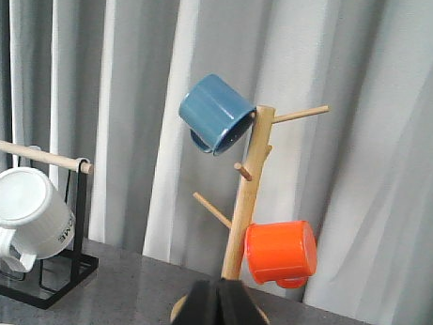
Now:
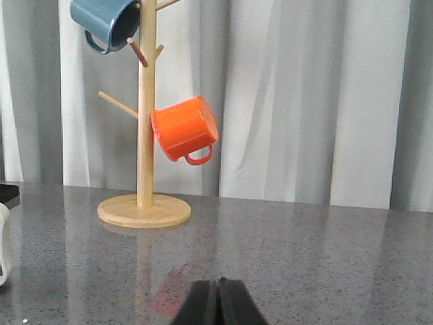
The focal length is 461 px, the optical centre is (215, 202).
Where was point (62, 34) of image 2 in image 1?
[167, 107]
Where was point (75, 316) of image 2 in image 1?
out of view
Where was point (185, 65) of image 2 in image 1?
[292, 163]
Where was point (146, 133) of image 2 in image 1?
[236, 245]
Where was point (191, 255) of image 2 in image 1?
out of view
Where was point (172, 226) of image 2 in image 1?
out of view
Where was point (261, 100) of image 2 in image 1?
[373, 216]
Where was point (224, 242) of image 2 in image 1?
out of view
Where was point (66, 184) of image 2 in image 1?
[145, 255]
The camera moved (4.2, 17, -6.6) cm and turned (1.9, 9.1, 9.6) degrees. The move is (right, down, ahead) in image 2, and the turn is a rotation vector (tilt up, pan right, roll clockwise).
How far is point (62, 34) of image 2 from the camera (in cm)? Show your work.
Same point in image 1: (167, 107)
Lens distortion: small
With the camera's turn undone = (167, 107) rotated by (-1.9, -9.1, -9.6) degrees = (77, 136)
Disparity in y = 136 − 34 = 102 px
Pixels from centre = 136 − 202 = -66 px
Depth = (focal length × move down − pixels from centre × move ahead) / disparity = (461 × 17 − (-66) × (-6.6)) / 102 = (7837 − 435.6) / 102 = 7401.4 / 102 = 72.6 cm
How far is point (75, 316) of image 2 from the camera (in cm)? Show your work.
Same point in image 1: out of view, so can't triangulate
Depth ≈ 39.2 cm
